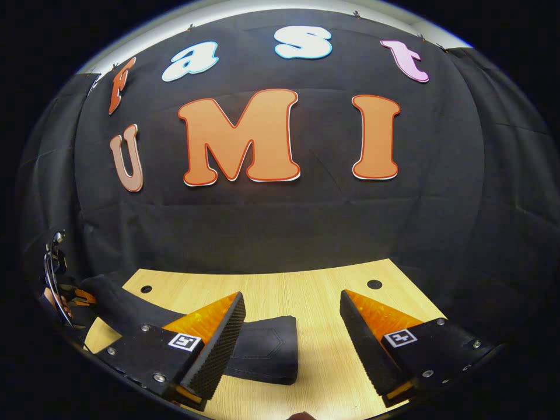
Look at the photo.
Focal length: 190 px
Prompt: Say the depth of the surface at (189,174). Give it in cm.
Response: ~51.4 cm.

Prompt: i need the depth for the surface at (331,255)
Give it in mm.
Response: ~655 mm.

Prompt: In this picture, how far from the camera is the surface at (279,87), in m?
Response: ~0.407 m.

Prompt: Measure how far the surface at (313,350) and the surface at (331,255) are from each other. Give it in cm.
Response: ~40.2 cm.

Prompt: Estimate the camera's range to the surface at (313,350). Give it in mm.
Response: ~322 mm.

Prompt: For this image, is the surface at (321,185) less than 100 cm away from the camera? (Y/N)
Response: Y.

